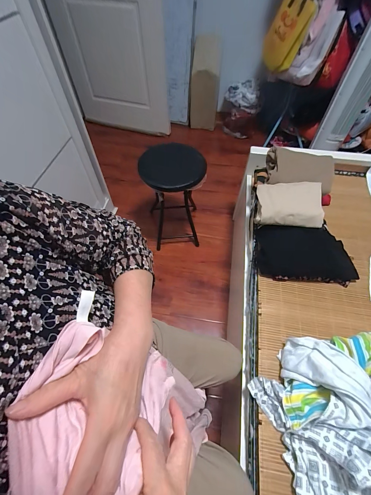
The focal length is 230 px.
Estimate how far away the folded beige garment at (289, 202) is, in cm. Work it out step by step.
Endpoints: (257, 202), (322, 205)
True size ~ 22.0 cm
Apparent size = sqrt((322 - 257)**2 + (205 - 202)**2) = 65 px
Distance from the camera = focal length * true size / apparent size = 230 * 22.0 / 65 = 77.8 cm
